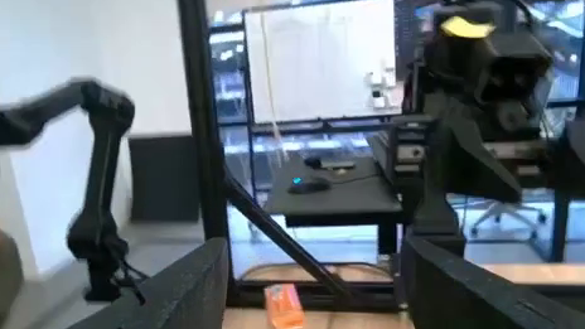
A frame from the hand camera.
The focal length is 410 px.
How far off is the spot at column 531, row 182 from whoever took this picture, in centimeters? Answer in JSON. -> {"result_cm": 33.3}
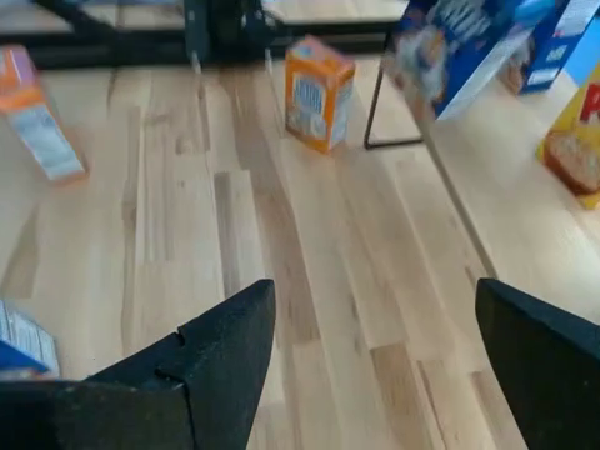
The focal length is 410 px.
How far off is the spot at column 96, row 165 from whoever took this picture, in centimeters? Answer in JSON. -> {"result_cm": 52.1}
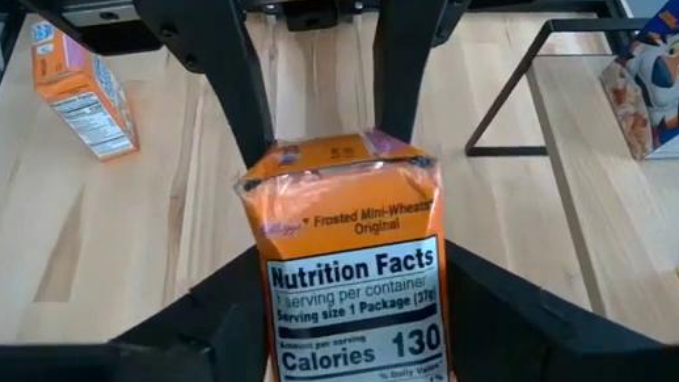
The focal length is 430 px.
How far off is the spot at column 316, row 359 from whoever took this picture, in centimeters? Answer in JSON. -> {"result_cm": 8.8}
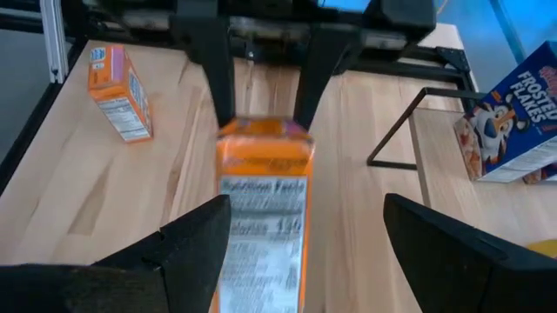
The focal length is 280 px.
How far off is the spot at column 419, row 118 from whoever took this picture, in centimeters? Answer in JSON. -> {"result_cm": 32.8}
